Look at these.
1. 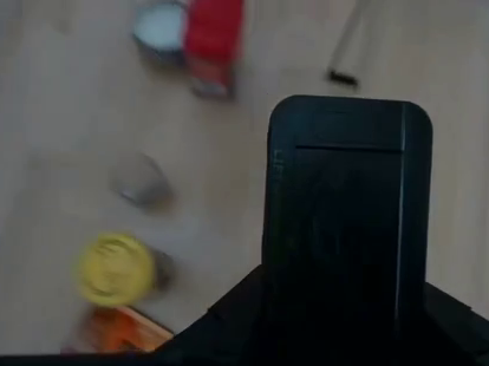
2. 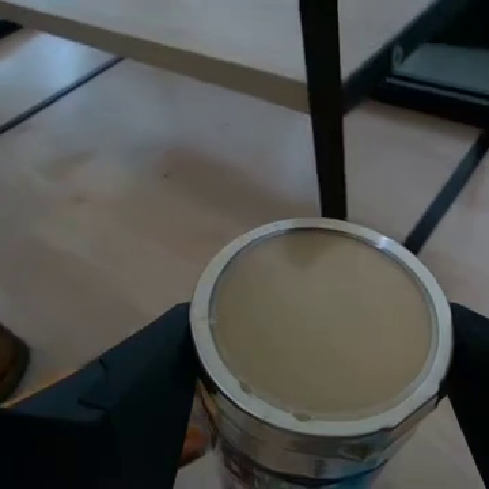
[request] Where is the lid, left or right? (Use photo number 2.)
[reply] right
